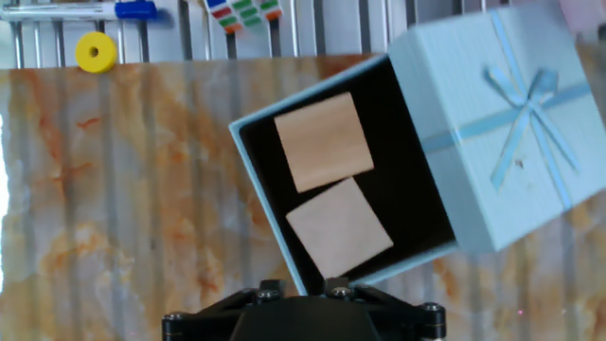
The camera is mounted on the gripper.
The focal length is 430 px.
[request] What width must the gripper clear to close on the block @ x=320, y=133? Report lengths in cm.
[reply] roughly 5.9 centimeters
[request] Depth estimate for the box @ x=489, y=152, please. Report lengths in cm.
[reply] roughly 28.1 centimeters
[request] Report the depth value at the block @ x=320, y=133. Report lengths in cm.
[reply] roughly 31.5 centimeters
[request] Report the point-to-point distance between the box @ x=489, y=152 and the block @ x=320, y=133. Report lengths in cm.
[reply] roughly 11.6 centimeters
